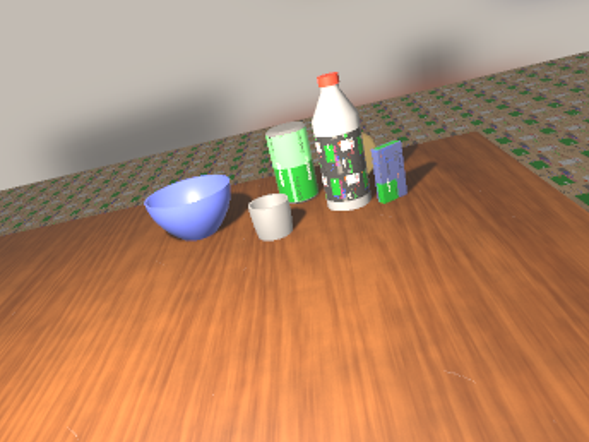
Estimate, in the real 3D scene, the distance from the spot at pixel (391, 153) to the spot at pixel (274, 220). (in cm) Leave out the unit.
19.5
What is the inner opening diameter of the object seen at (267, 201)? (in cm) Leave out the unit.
5.3
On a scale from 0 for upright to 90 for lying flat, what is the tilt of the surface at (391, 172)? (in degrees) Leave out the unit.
0
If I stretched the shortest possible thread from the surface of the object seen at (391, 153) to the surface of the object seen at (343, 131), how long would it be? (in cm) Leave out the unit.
1.5
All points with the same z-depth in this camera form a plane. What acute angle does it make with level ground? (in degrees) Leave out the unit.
68
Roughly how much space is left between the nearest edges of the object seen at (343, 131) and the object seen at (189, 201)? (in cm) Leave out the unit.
14.3
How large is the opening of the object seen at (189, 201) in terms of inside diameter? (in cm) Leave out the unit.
13.5
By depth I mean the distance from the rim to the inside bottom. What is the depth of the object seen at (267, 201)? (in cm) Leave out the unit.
4.7
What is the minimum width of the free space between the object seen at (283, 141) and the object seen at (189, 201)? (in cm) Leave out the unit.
7.9
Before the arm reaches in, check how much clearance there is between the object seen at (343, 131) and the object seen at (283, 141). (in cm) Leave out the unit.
3.6
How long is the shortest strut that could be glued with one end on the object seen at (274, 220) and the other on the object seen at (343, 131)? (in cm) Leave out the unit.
6.9
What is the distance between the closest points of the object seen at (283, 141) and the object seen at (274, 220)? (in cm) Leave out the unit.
7.3
